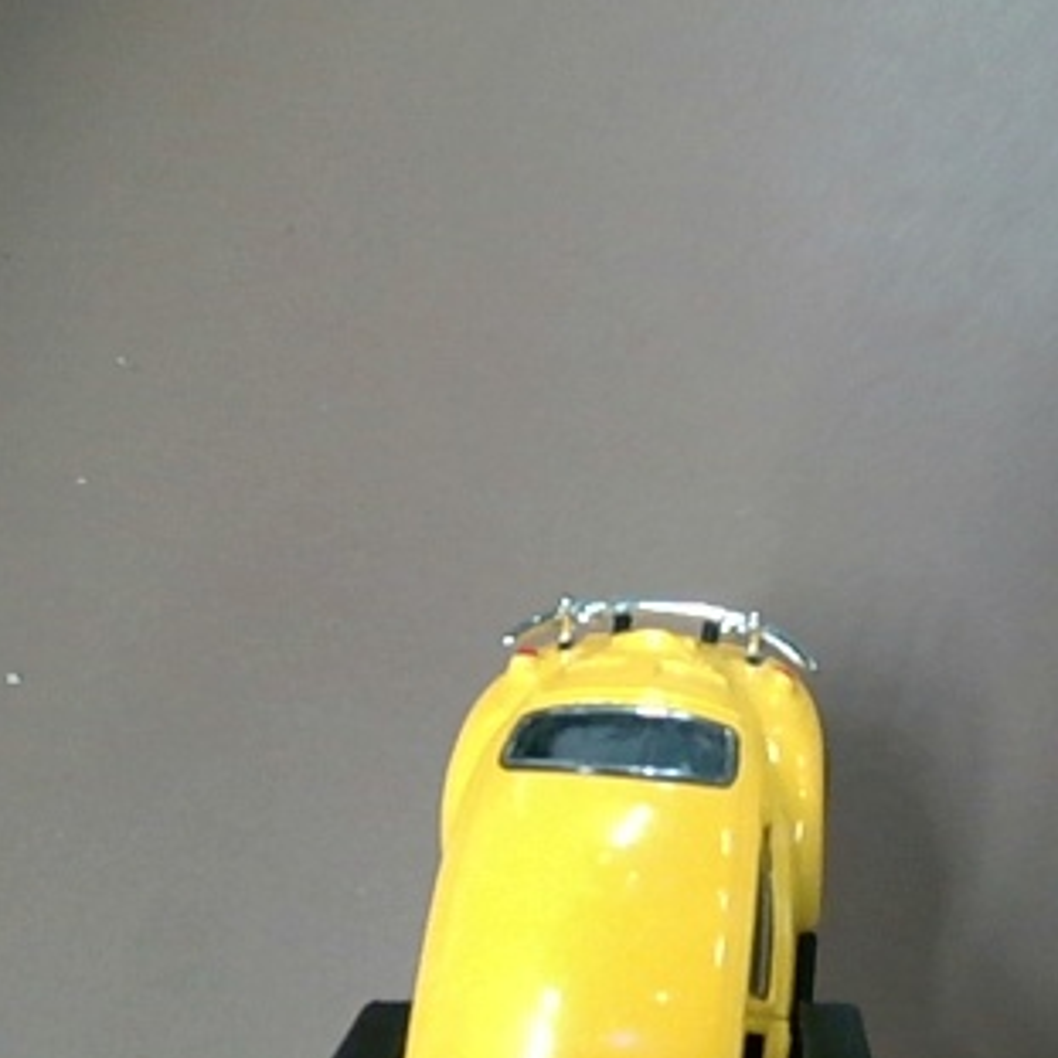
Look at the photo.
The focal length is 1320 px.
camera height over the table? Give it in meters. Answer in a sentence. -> The camera is 0.220 m above the table.
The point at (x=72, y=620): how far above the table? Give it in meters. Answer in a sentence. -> Relative to the table, the height of the point at (x=72, y=620) is 0.000 m.
